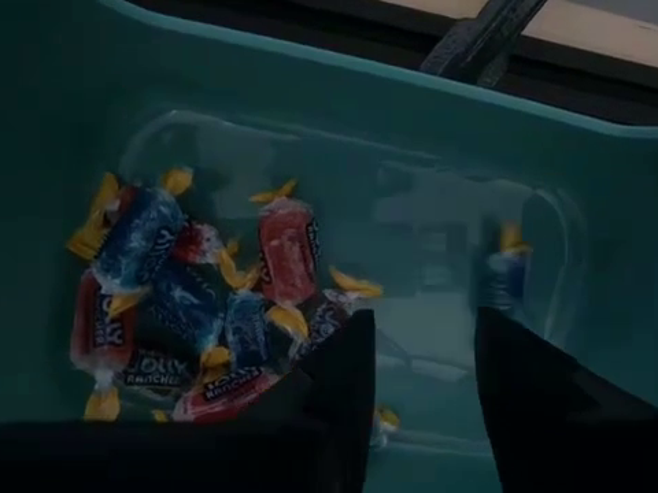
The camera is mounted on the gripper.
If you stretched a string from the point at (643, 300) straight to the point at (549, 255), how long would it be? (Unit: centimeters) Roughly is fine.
4 cm
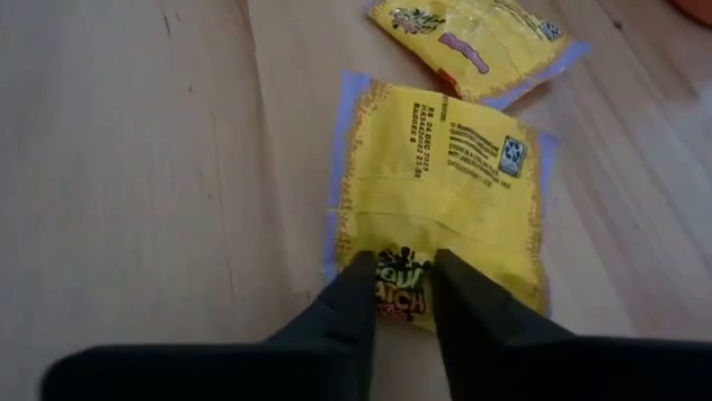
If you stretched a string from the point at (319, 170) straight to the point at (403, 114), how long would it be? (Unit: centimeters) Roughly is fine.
3 cm
